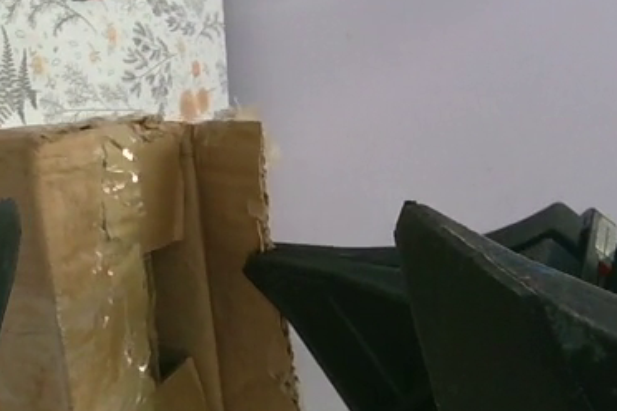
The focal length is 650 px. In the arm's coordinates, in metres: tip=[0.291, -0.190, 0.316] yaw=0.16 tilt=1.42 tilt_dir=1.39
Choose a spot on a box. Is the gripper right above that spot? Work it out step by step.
Box: pixel (140, 355)
Going straight down, the gripper lands: left of the image
Error right in the image: about 0.093 m
Error up in the image: about -0.031 m
Image right, in the arm's axes = (cos(yaw), sin(yaw)) = (cos(0.16), sin(0.16)) = (0.987, 0.159)
Image up, in the arm's axes = (-sin(yaw), cos(yaw)) = (-0.159, 0.987)
Move = error right * image right + error up * image up = 0.093 * (0.987, 0.159) + (-0.031) * (-0.159, 0.987) = (0.097, -0.016) m
New position = tip + move = (0.291, -0.190) + (0.097, -0.016) = (0.388, -0.206) m
Length of the move = sqrt(0.097^2 + (-0.016)^2) = 0.098 m
Lined up (within 0.02 m)? 0.098 >= 0.02, so no
